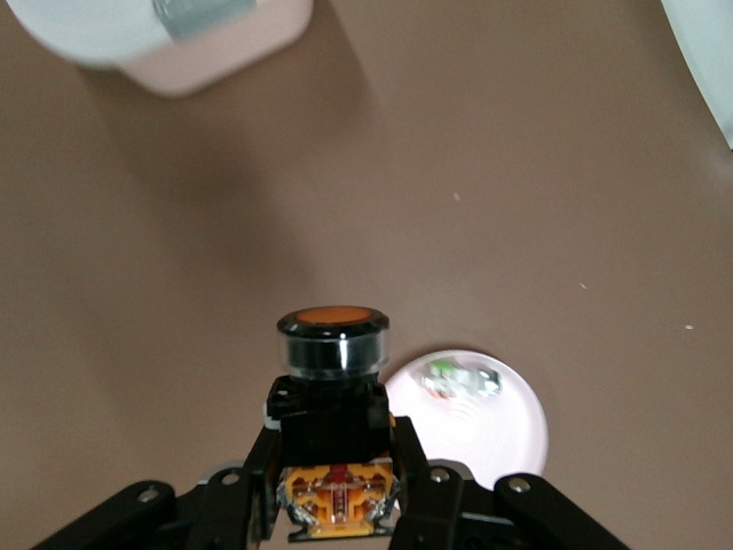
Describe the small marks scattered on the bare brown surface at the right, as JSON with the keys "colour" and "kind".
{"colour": "white", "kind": "specks"}

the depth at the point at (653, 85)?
Roughly 18.7 in.

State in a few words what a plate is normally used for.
Serving or holding food

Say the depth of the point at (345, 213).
Around 18.0 in.

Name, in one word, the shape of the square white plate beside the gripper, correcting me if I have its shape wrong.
Round

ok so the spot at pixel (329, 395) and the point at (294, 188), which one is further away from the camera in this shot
The farther one is the point at (294, 188).

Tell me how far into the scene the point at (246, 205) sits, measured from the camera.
About 17.8 in from the camera.

